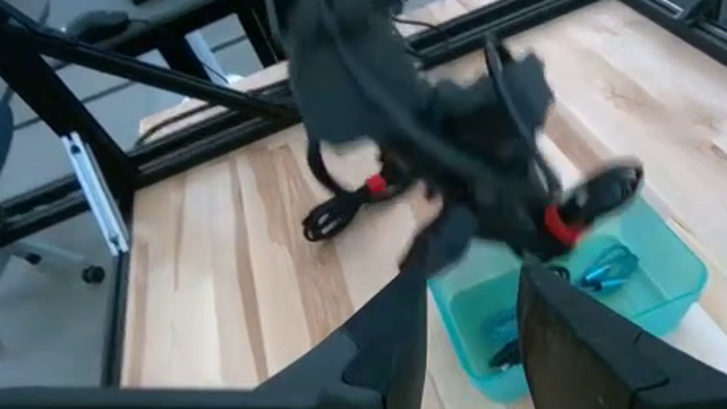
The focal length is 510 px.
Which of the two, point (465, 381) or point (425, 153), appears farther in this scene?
point (465, 381)

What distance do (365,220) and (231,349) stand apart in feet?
0.61

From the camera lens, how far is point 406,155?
320mm

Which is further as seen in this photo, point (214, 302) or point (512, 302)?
point (214, 302)

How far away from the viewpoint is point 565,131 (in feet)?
1.81

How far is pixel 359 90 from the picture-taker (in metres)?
0.25

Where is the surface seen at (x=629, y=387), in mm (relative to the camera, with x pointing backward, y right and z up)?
(-55, 31, -21)

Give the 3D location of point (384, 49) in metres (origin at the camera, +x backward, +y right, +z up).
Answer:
(-0.254, 0.011, 0.077)

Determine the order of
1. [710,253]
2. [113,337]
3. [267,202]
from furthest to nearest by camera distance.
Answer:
[267,202] → [113,337] → [710,253]

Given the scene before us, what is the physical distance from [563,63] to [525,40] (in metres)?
0.08

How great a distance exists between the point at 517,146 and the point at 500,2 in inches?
20.78

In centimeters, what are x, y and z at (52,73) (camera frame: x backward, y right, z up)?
(-61.1, -34.7, 14.8)

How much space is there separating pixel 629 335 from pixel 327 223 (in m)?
0.48

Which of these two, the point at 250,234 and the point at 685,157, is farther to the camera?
the point at 250,234

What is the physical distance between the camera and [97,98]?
2824 mm

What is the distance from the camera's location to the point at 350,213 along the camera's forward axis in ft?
1.80

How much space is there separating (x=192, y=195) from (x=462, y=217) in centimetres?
48.1

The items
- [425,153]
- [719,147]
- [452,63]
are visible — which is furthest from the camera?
[452,63]

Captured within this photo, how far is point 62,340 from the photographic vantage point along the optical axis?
1.83 m

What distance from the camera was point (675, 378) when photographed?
0.185 ft

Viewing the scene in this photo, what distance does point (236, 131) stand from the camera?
0.73m

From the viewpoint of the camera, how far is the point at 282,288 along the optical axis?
1.741 feet
